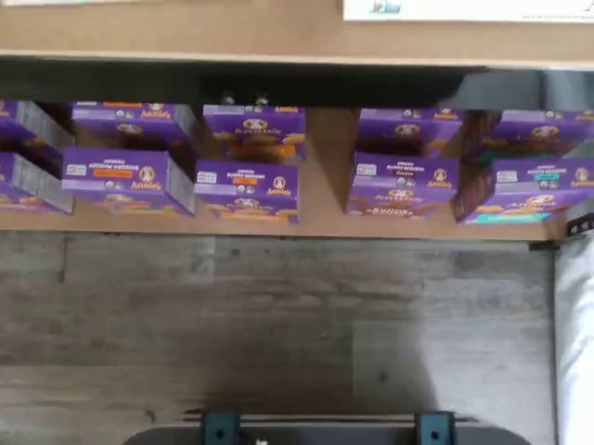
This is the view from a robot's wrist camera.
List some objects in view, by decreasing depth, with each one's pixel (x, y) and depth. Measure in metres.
- purple snack box: [277, 133]; 0.820 m
- purple snack box: [507, 133]; 0.818 m
- purple snack box: [26, 130]; 0.802 m
- purple snack box: [425, 133]; 0.792 m
- purple snack box: [143, 126]; 0.785 m
- purple snack box: [24, 185]; 0.778 m
- purple snack box: [118, 181]; 0.738 m
- purple snack box: [262, 192]; 0.736 m
- purple snack box: [382, 184]; 0.736 m
- purple snack box: [508, 191]; 0.734 m

